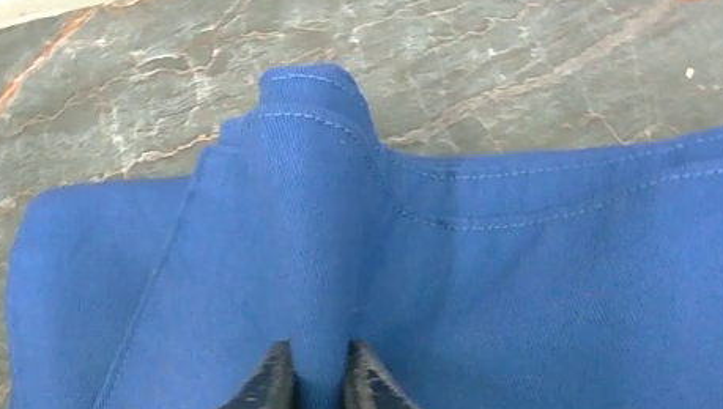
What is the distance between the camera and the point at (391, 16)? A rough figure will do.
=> about 22 centimetres
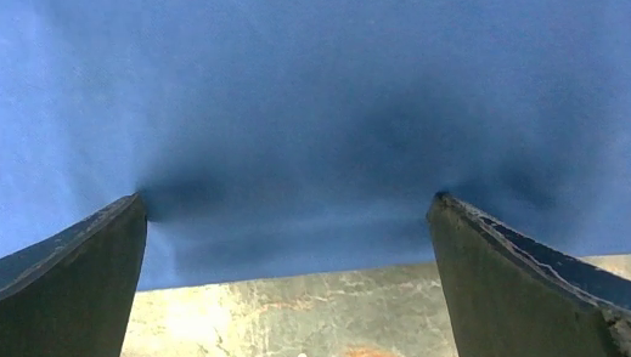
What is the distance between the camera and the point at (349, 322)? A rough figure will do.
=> about 17 centimetres
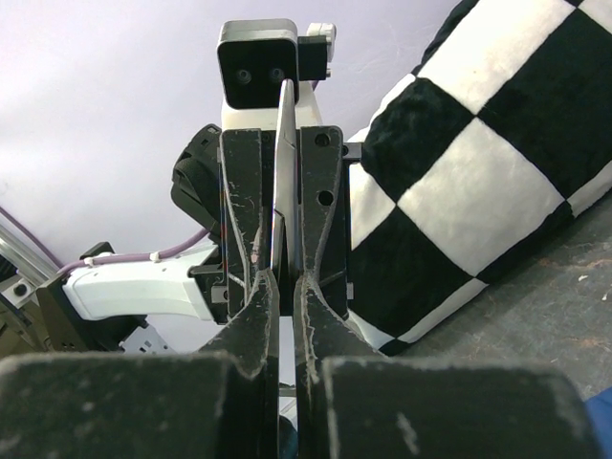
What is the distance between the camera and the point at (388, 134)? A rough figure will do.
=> about 56 centimetres
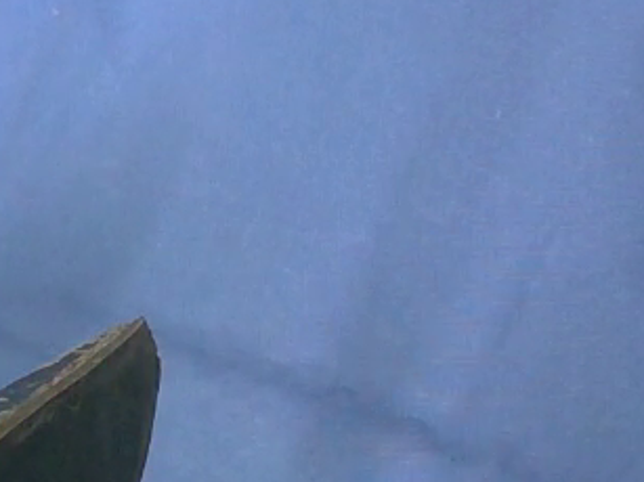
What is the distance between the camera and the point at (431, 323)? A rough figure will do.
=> about 26 centimetres
